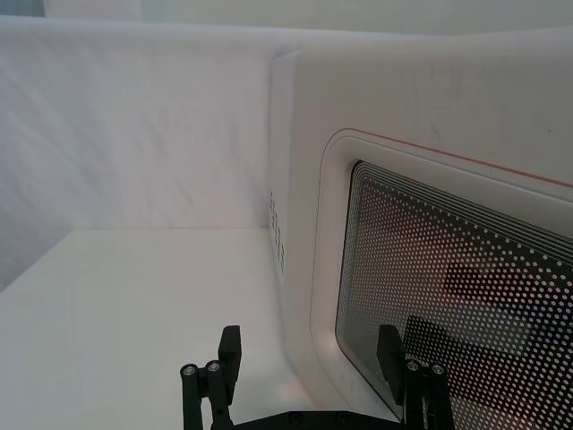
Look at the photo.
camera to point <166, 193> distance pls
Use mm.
540 mm.
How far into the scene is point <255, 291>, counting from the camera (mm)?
426 mm.
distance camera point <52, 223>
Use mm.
536 mm.
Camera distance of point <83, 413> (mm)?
271 mm.
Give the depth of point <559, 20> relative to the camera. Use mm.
617 mm.
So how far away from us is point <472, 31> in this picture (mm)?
593 mm.
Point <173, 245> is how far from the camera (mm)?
510 mm.
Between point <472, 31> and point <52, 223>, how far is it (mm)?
745 mm.
